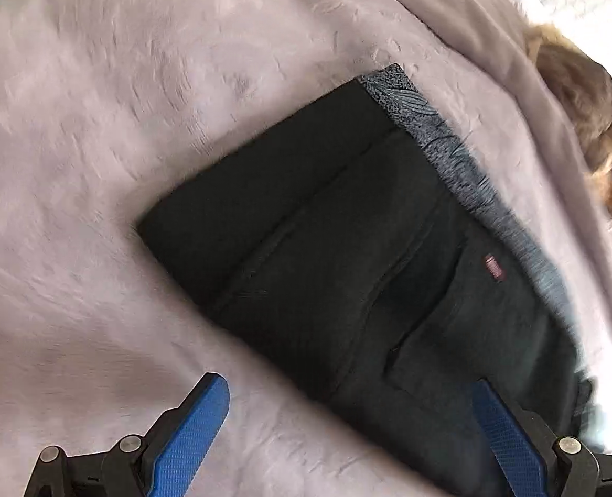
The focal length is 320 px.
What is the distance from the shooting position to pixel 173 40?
0.133 m

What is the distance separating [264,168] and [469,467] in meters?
0.187

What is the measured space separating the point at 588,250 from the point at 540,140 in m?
0.168

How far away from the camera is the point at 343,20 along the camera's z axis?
17.9 cm

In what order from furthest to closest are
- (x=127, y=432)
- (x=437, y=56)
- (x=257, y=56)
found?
(x=437, y=56) > (x=257, y=56) > (x=127, y=432)

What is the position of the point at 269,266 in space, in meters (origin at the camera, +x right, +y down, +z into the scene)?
(-0.013, 0.006, 0.115)

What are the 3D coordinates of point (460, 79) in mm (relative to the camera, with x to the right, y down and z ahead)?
(117, -141, 213)

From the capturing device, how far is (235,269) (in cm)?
11.3

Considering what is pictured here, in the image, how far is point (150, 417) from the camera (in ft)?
0.320

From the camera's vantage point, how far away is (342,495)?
4.57 inches

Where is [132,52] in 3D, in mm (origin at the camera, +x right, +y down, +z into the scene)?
(-90, -99, 123)

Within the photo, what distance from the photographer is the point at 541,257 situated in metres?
0.194

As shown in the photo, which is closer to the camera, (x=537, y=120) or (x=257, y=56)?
(x=257, y=56)

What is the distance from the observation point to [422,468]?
0.416 feet

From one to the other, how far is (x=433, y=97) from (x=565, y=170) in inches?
8.31

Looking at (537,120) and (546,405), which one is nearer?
(546,405)

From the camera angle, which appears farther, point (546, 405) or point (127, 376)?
point (546, 405)

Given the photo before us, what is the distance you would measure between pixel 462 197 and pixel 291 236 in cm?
11.1

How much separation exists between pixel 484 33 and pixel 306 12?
0.594ft

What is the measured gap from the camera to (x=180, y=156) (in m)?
0.123

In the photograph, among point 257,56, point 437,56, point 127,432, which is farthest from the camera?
point 437,56

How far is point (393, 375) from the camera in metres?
0.126

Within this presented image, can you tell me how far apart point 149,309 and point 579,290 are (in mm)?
389
